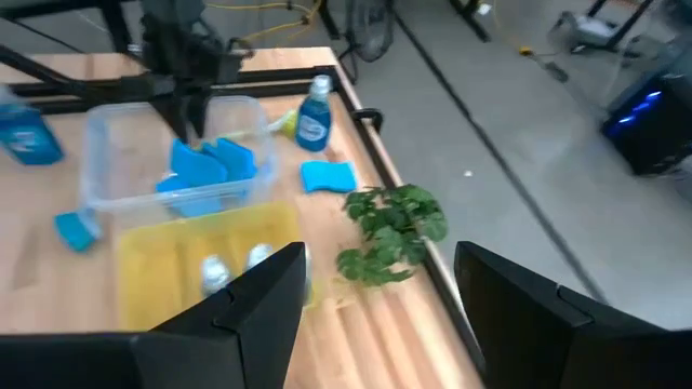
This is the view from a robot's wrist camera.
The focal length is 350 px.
Question: Horizontally in the photo, is the path from the yellow tray at (162,253) to the wavy blue sponge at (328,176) to the right or to the left?
[1] left [2] right
Answer: 2

Question: which way does the wavy blue sponge move in the image to get to the yellow tray at (162,253), up or down?
[1] down [2] up
Answer: 1

